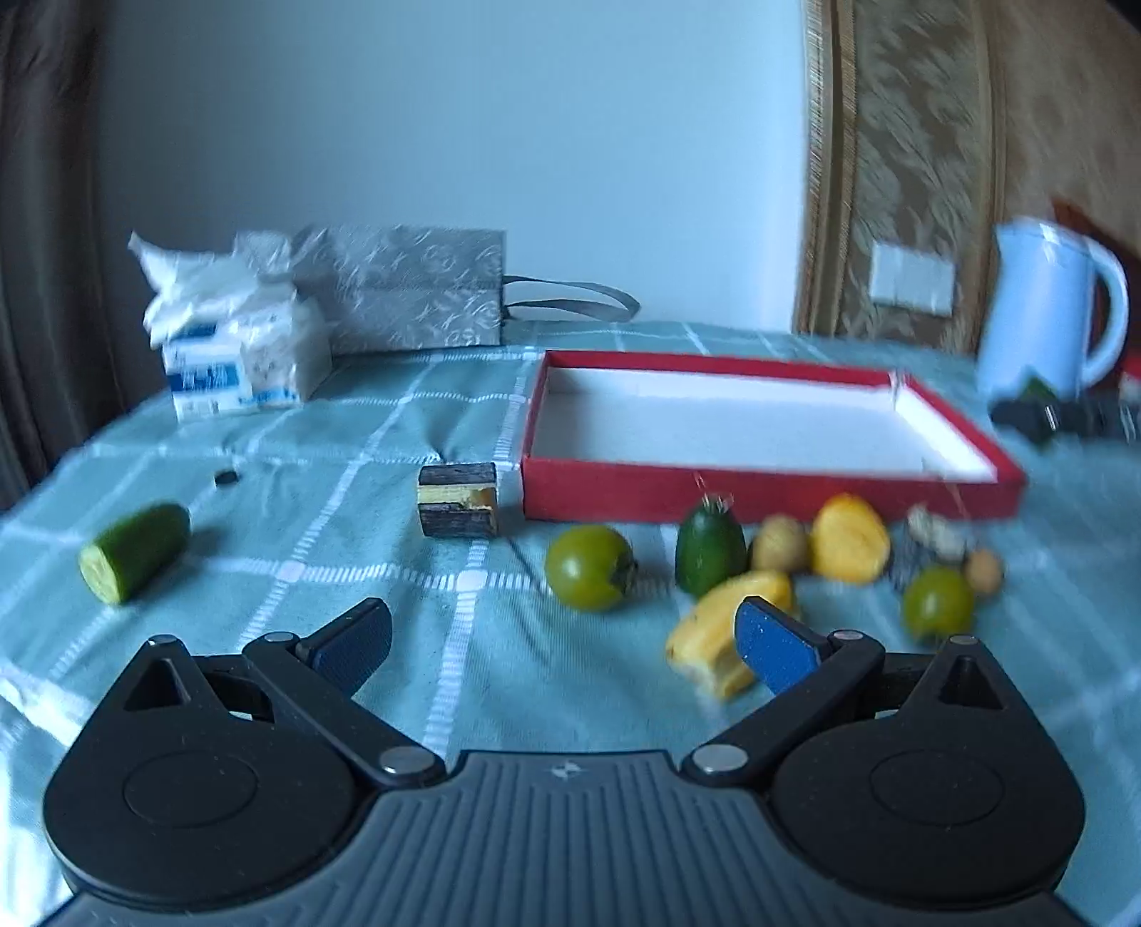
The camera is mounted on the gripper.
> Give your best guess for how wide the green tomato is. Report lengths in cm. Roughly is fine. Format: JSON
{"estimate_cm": 3}
